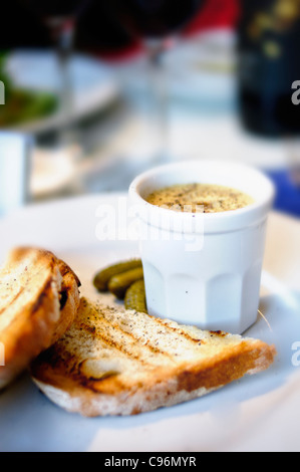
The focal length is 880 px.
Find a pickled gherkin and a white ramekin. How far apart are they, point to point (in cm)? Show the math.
Pickled gherkin: pixel (112, 272), depth ≈ 48.4 cm
White ramekin: pixel (204, 247), depth ≈ 42.3 cm
Difference across the image ≈ 4.9 cm
Depth difference = 48.4 - 42.3 = 6.1 cm
Distance = √(difference across the image² + depth difference²) = √(4.9² + 6.1²) = 7.8 cm
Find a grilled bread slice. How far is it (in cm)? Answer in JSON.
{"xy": [139, 363], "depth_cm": 40.8}
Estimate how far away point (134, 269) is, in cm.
48.6
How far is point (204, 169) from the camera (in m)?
0.48
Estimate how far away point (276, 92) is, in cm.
70.1
